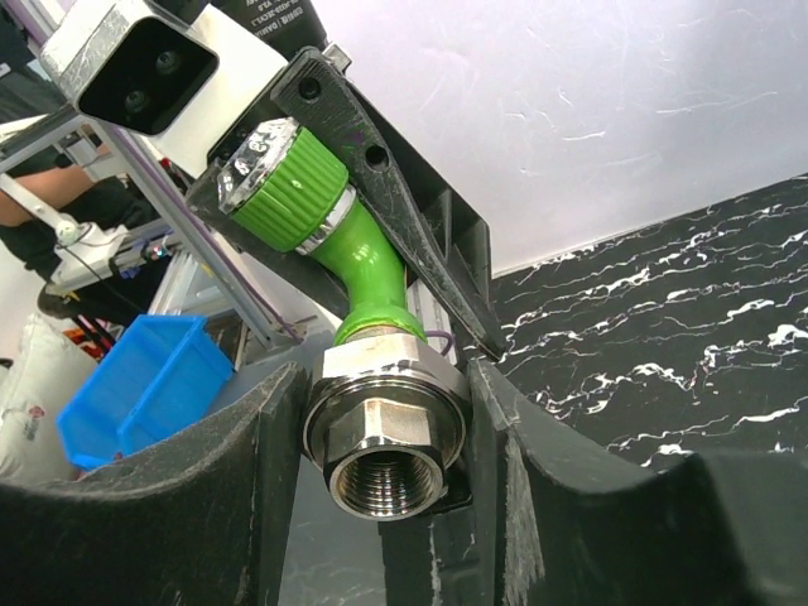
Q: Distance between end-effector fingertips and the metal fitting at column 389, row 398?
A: Approx. 1.1 in
